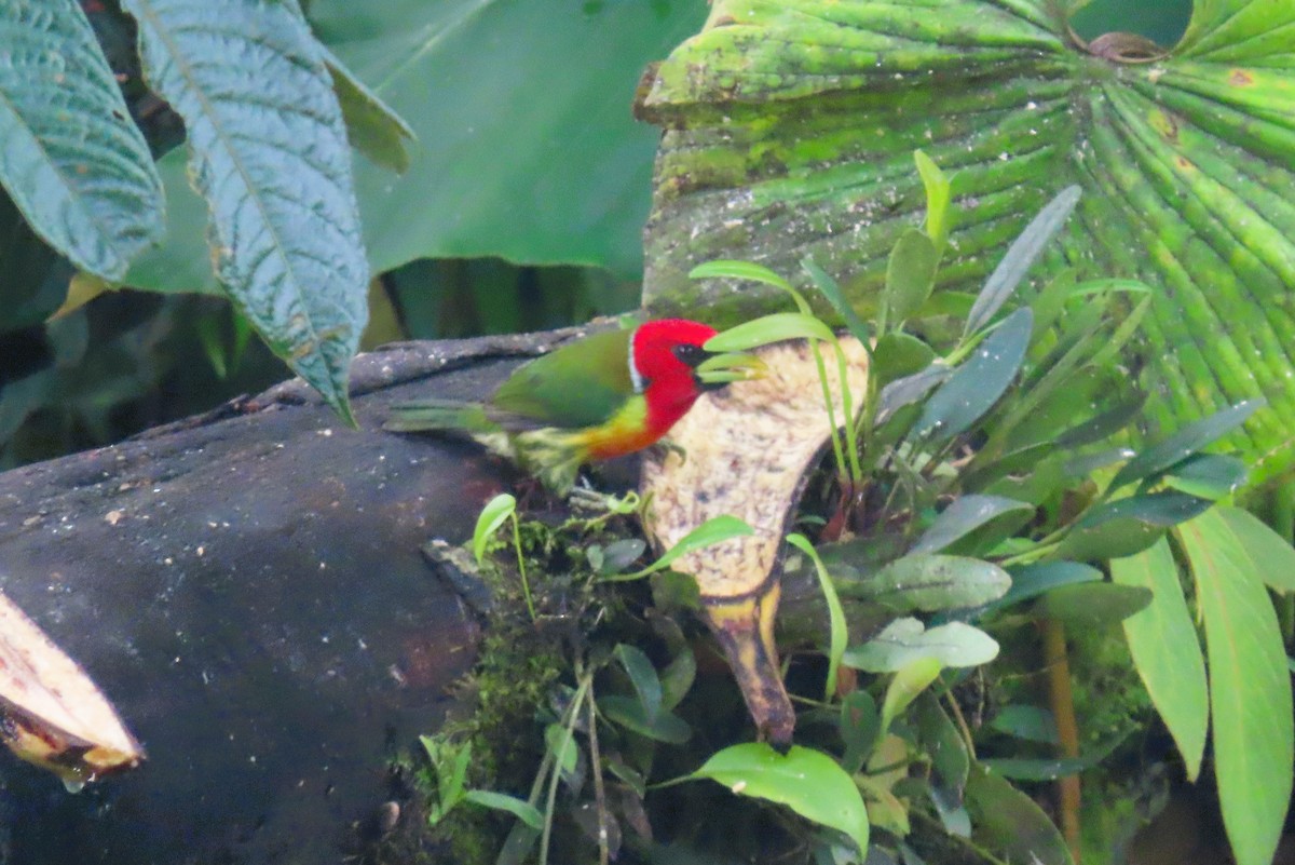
For this image, determine the depth of the blue-green leaf at (1021, 258). I need it in metres. Answer in JSON.
=> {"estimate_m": 0.567}
How far does the banana peel at (755, 489) sit from the bird at (588, 399)? I need it in metres. Answer in JSON.
=> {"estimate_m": 0.072}
Between pixel (89, 108) and the narrow green leaf at (1168, 649), which is further from where the shot was taken? Answer in JSON.
=> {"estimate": "narrow green leaf at (1168, 649)"}
Estimate the distance between the camera and the bird. I need it in metres. Answer in JSON.
=> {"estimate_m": 0.596}
how far away is the banana peel at (755, 489) from the camera in this shot
I need it in metres. Answer in JSON.
=> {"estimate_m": 0.583}
Pixel (880, 29) and pixel (313, 267): which is further from the camera? Answer in JSON.
=> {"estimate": "pixel (880, 29)"}
Along the viewing direction, how far away is pixel (1181, 166)? I need it in metres. Answer in JSON.
=> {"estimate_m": 0.649}
